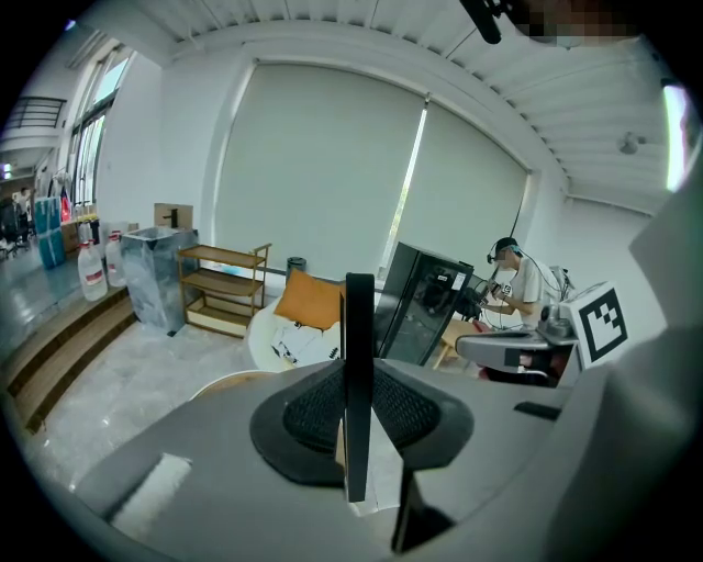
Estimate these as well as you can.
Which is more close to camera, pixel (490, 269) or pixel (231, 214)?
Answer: pixel (231, 214)
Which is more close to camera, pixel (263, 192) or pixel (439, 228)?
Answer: pixel (263, 192)
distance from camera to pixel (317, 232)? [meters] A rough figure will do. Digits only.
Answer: 1.5
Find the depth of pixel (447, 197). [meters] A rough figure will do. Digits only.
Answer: 1.5
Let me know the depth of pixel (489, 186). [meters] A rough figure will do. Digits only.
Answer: 1.5
